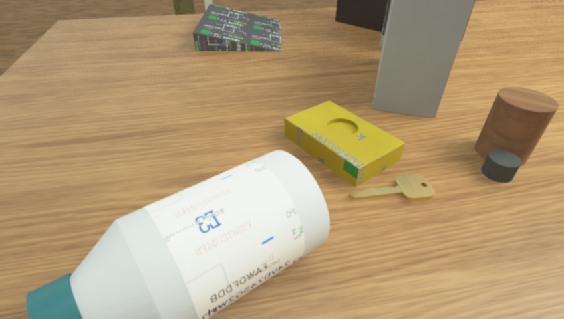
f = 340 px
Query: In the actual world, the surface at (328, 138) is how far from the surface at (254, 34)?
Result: Approximately 25.4cm
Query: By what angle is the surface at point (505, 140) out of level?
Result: Approximately 90 degrees
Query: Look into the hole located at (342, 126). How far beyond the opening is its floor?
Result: Approximately 0.4cm
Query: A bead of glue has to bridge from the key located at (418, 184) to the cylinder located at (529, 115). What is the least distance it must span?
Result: Approximately 5.7cm
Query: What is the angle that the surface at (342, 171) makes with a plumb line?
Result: Approximately 0 degrees
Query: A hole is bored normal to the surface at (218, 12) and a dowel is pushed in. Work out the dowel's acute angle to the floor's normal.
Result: Approximately 12 degrees
